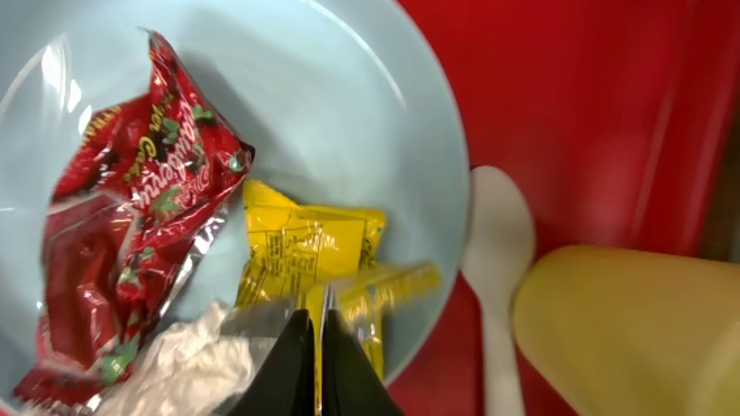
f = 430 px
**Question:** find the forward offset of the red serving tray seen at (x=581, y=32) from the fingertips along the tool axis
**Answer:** Estimated 11.4 centimetres.

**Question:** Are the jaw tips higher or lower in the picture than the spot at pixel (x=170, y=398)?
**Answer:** In the picture, the jaw tips appear higher than the spot at pixel (x=170, y=398).

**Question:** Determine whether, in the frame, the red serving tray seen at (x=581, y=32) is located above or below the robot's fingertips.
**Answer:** In the frame, the red serving tray seen at (x=581, y=32) is above the robot's fingertips.

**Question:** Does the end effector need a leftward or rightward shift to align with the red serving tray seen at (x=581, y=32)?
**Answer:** The red serving tray seen at (x=581, y=32)? right.

